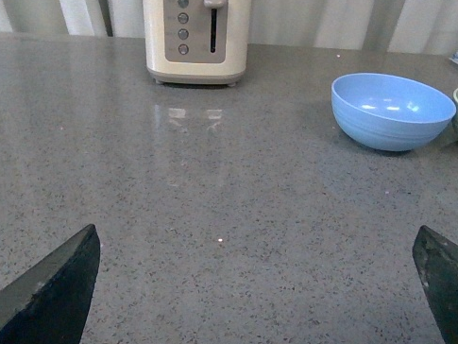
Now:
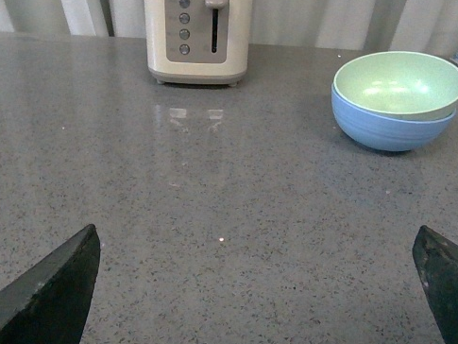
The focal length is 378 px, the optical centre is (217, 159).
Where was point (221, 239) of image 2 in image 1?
[220, 240]
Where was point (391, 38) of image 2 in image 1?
[390, 38]
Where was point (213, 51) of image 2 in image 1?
[212, 51]
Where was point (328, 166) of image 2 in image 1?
[327, 166]
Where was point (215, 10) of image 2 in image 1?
[214, 10]
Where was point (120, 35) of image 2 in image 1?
[119, 35]
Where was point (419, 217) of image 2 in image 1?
[418, 217]
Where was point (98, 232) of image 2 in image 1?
[98, 232]
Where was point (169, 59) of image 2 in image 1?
[168, 59]
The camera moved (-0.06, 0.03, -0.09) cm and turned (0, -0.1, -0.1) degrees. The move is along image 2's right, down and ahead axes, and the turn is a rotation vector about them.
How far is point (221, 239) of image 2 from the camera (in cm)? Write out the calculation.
Same point in image 1: (220, 240)
Lens distortion: small
Corrected for the turn = (220, 240) rotated by (0, 0.1, 0.1) degrees = (221, 240)
Shift in y = 240 - 239 = 1 px, too small to triangulate
Depth by eye ≈ 30.2 cm
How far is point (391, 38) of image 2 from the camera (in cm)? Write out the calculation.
Same point in image 1: (390, 38)
Lens distortion: small
Corrected for the turn = (390, 38) rotated by (0, 0.1, 0.1) degrees = (391, 38)
Shift in x = 391 - 391 = 0 px, too small to triangulate
Depth by eye ≈ 76.4 cm
